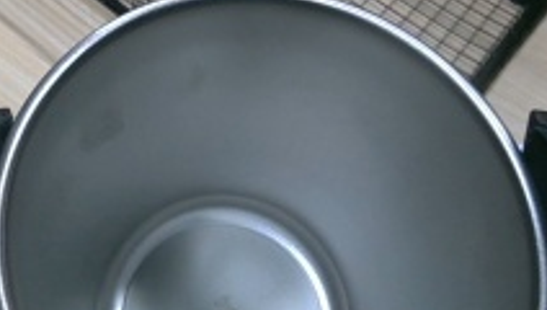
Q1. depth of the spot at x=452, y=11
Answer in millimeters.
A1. It's roughly 364 millimeters from the lens.

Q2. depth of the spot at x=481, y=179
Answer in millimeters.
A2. I'd estimate 90 millimeters.

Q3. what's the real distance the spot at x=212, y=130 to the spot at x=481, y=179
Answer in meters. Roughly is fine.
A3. Approximately 0.05 meters.

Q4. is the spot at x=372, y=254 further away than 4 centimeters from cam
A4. yes

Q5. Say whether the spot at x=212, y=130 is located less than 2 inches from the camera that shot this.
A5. no

